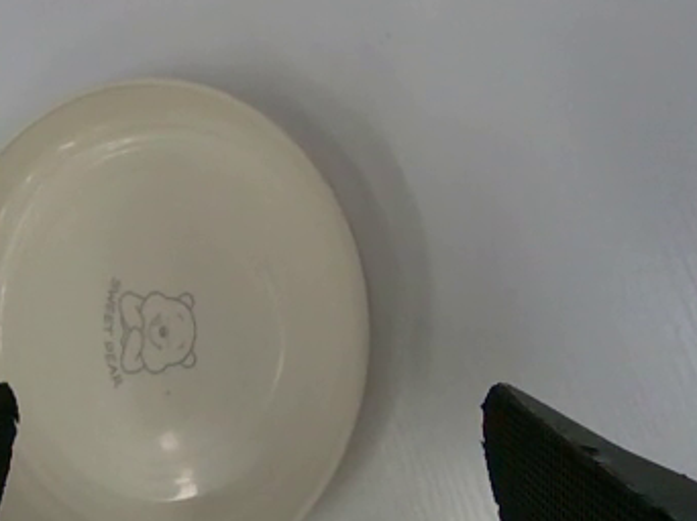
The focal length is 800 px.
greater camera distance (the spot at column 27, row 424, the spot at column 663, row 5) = spot at column 27, row 424
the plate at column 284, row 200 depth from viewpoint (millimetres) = 298
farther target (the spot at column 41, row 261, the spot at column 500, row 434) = spot at column 41, row 261
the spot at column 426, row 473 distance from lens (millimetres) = 283
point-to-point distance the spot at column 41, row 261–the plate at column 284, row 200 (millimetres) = 116
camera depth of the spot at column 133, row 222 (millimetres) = 322
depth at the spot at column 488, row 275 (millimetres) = 283
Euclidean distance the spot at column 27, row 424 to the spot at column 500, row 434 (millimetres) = 254
